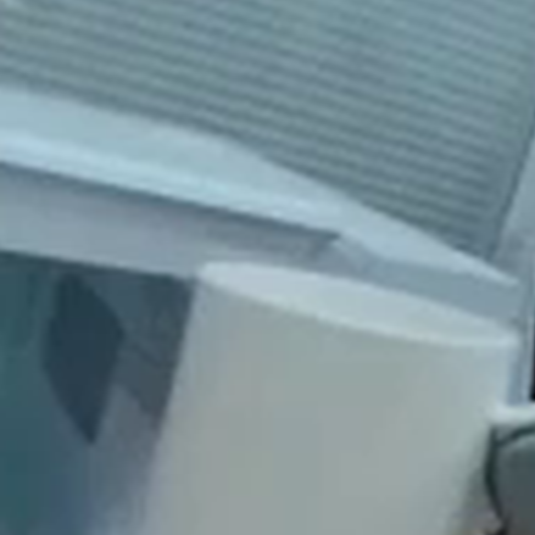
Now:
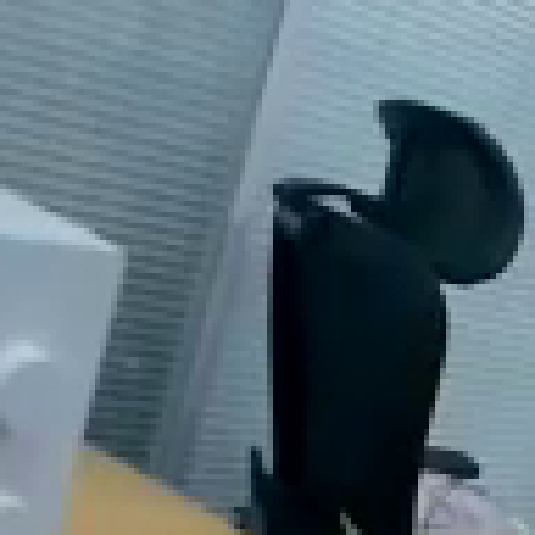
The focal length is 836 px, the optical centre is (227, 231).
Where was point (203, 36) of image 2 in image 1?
[481, 46]
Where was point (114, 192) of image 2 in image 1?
[384, 202]
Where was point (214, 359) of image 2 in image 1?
hidden
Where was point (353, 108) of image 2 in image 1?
out of view
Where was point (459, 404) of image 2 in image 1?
out of view
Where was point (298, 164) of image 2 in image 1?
out of view
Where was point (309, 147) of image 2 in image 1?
out of view
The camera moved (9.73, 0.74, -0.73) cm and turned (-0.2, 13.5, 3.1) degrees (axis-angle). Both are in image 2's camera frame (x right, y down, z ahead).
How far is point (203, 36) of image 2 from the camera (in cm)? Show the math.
Match in image 1: (481, 46)
Lens distortion: too large to triangulate
Depth by eye ~ 114.2 cm
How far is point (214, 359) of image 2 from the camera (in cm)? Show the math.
Match in image 1: hidden, so can't triangulate
Depth by eye ~ 123.5 cm
